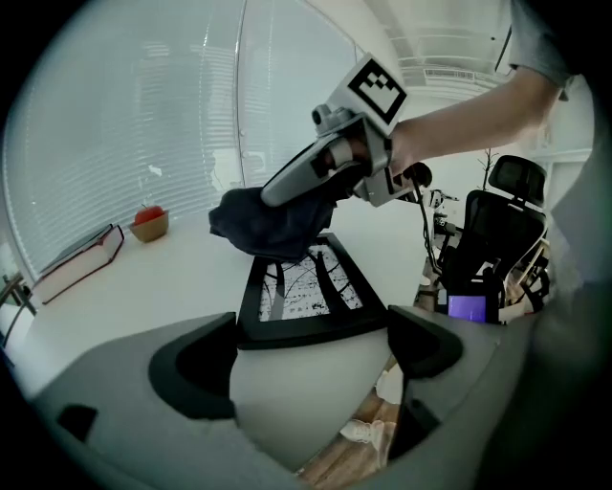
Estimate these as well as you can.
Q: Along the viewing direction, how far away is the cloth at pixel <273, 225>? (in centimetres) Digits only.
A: 16
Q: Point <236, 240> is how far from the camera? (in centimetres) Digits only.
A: 16
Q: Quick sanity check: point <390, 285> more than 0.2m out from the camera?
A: No
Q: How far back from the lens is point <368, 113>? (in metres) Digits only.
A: 0.09
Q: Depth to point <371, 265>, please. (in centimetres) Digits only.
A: 17
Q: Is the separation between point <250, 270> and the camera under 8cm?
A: No
